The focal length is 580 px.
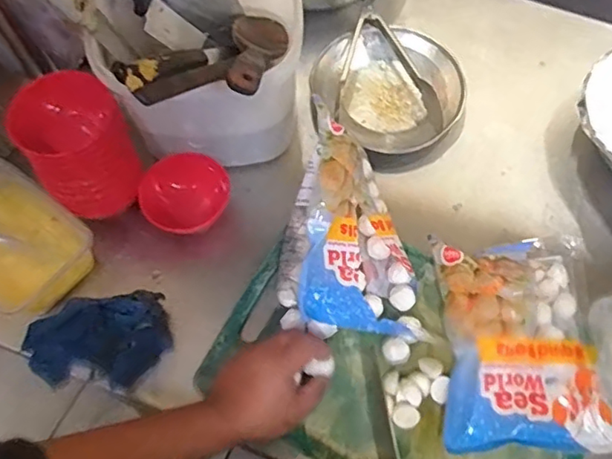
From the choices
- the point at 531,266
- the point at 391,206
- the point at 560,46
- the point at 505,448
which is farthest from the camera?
the point at 560,46

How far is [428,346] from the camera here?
2.180 feet

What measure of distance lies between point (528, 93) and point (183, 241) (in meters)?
0.505

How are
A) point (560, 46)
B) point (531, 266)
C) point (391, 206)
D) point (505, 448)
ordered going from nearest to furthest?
point (505, 448) → point (531, 266) → point (391, 206) → point (560, 46)

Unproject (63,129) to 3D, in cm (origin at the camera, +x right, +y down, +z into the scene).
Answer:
(-25.3, -10.5, 62.4)

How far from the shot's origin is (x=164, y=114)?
65.6 cm

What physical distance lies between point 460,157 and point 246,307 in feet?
1.105

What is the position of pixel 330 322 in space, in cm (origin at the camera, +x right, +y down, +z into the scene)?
(2.6, 9.7, 60.2)

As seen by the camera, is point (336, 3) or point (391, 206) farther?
point (336, 3)

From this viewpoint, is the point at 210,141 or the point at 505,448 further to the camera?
the point at 210,141

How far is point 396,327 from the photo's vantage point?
615 millimetres

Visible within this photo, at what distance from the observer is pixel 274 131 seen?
0.691 m

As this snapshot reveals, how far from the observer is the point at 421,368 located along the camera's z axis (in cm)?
64.4

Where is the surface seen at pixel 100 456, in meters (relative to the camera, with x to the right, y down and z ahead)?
(-0.157, 0.174, 0.454)

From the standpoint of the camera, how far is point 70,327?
62.9cm

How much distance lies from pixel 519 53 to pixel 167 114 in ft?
1.687

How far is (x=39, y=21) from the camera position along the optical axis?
70.1 cm

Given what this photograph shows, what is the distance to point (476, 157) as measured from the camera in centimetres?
74.4

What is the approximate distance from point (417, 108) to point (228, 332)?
1.292ft

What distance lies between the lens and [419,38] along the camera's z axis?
0.766 m

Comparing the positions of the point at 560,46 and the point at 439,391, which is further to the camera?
the point at 560,46

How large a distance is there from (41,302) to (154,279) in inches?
4.63

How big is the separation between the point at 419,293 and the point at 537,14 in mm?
503
